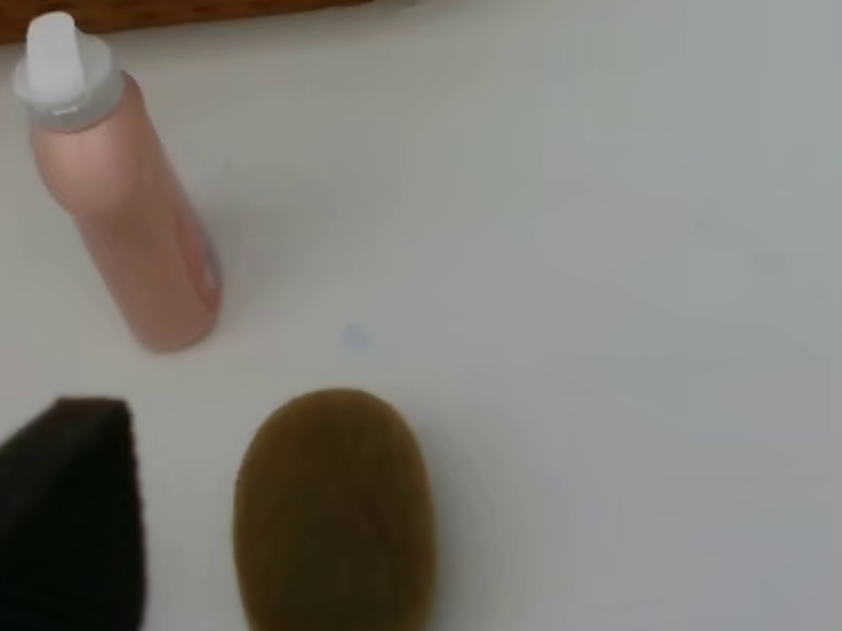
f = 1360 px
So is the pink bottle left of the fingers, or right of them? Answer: left
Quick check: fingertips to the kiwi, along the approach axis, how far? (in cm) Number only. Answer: 19.9
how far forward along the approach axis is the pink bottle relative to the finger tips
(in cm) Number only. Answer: 25.0
